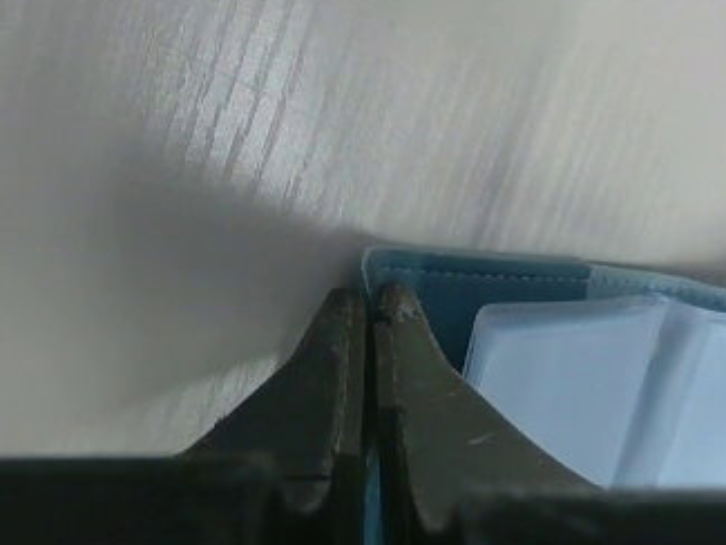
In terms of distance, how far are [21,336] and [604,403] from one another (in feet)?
0.381

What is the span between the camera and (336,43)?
133 mm

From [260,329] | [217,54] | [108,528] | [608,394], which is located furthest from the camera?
[608,394]

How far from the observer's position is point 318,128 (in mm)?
138

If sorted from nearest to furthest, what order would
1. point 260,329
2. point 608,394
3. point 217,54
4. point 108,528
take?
point 108,528 → point 217,54 → point 260,329 → point 608,394

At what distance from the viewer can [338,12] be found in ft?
0.432

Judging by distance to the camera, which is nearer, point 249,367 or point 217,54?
point 217,54

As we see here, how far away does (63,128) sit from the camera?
0.119 meters

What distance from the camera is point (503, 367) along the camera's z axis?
0.163m

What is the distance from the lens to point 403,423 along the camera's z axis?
3.50 inches

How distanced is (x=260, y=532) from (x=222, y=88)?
0.322ft

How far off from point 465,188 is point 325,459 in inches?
3.37

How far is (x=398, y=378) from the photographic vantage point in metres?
0.103

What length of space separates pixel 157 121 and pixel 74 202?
0.016 meters

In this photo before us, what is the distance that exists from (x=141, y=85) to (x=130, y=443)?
0.059 meters

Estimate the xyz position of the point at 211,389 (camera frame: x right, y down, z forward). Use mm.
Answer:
(-25, 19, 147)

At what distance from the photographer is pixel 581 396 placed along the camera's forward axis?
180 mm

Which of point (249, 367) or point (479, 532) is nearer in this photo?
point (479, 532)

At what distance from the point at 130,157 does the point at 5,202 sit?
18 mm

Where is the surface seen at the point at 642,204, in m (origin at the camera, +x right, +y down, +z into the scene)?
(0.058, -0.014, 0.179)

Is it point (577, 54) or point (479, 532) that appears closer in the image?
point (479, 532)

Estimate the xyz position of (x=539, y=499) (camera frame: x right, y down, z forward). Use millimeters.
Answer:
(7, 9, 34)

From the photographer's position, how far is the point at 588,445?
186 millimetres
